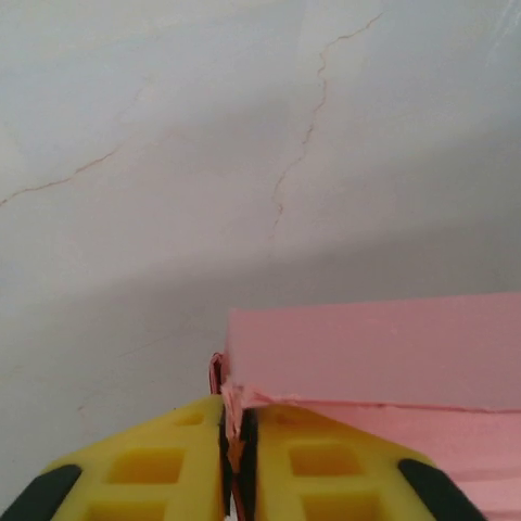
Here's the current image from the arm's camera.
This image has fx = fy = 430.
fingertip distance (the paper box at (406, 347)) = 4 centimeters.
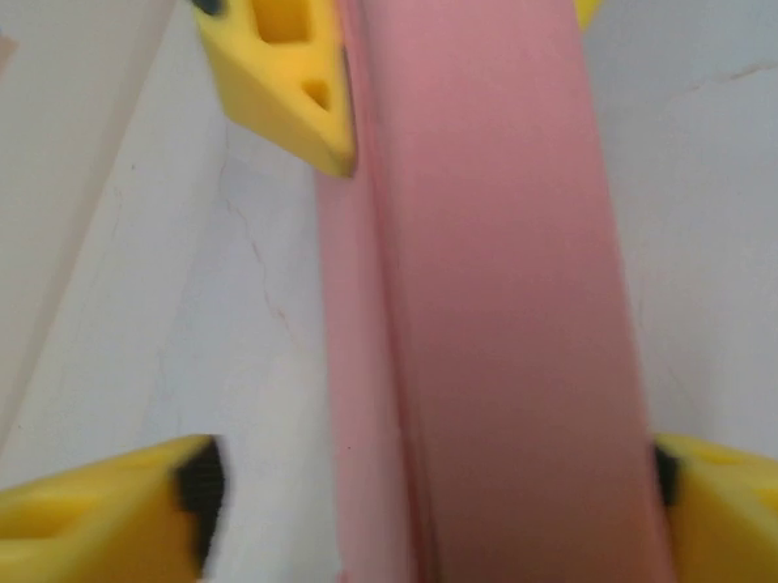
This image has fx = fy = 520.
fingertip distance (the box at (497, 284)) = 4 centimeters.
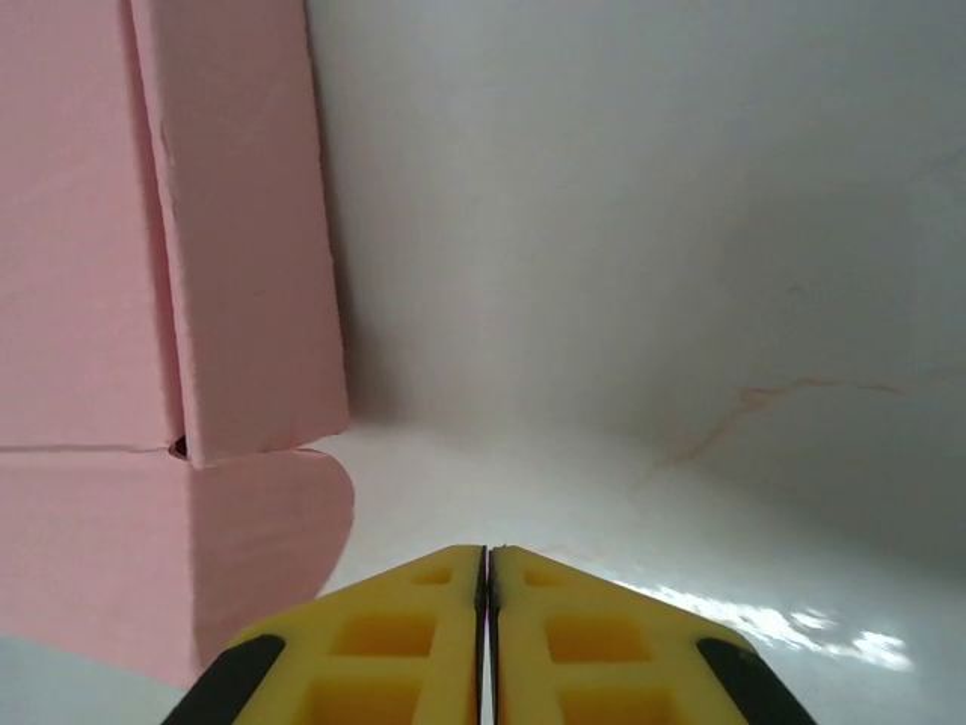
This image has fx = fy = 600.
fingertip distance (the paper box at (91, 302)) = 9 centimeters.
